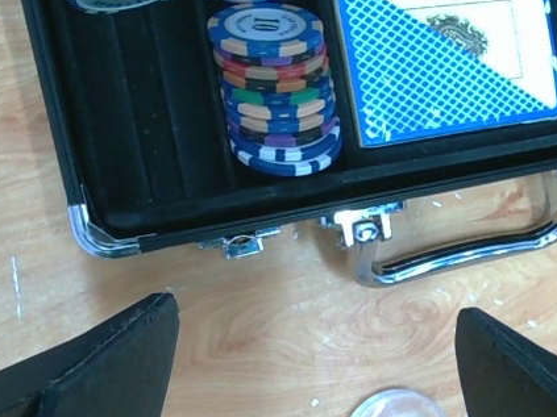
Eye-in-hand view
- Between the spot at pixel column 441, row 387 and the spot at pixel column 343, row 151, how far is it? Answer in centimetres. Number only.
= 11.7
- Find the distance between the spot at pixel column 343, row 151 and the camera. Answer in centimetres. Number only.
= 20.9
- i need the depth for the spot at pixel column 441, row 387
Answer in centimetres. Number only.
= 24.5
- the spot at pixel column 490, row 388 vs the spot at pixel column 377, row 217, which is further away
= spot at pixel column 377, row 217
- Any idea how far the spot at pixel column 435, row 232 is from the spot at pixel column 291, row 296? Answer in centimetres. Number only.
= 7.0
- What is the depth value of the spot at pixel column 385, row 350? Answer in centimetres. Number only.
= 23.9
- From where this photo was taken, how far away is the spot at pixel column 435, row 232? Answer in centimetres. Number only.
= 24.5
